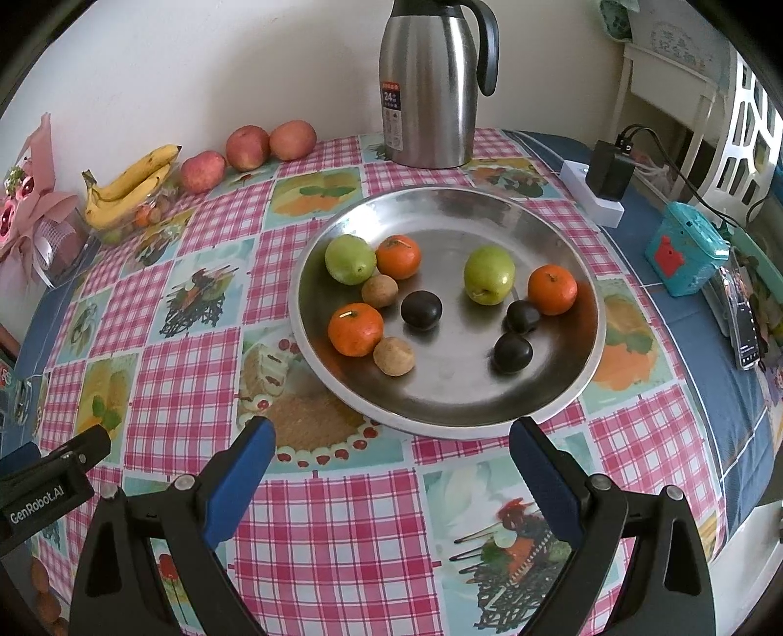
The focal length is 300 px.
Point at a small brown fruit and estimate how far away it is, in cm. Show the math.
Position in the image: (395, 358)
Edge pixels: (379, 342), (409, 371)
Apparent span = √((409 - 379)² + (371 - 342)²) = 42 px
Physical span ≈ 2.6 cm
Depth = focal length · physical span / apparent span = 300 · 2.6 / 42 = 18.6 cm
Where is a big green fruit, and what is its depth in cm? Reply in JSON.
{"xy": [488, 274], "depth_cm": 19.9}
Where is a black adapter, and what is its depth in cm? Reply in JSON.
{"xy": [610, 173], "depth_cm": 23.1}
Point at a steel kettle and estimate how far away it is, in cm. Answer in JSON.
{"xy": [428, 135], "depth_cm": 30.7}
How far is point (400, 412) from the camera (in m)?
0.163
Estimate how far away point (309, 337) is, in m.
0.185
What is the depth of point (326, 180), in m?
0.337
